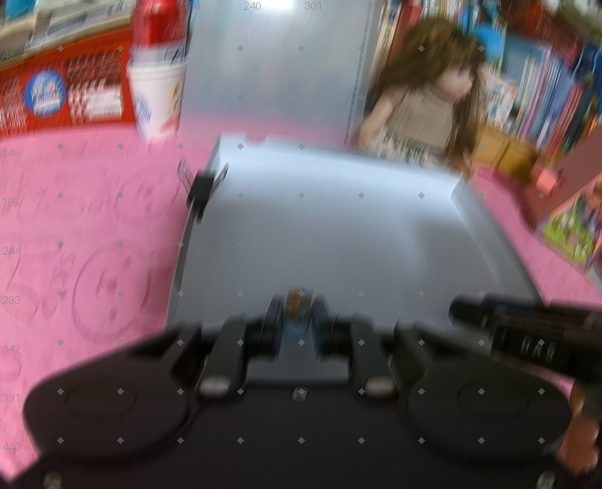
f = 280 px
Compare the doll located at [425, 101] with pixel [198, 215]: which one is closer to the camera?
pixel [198, 215]
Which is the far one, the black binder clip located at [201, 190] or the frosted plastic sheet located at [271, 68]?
frosted plastic sheet
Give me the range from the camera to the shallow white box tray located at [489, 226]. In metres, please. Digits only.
0.263
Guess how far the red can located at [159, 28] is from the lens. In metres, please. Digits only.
0.197
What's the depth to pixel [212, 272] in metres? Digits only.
0.179
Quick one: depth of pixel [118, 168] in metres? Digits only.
0.246
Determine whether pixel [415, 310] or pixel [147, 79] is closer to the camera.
pixel [415, 310]
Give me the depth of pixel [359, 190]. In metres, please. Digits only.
0.282
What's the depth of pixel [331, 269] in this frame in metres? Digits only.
0.205
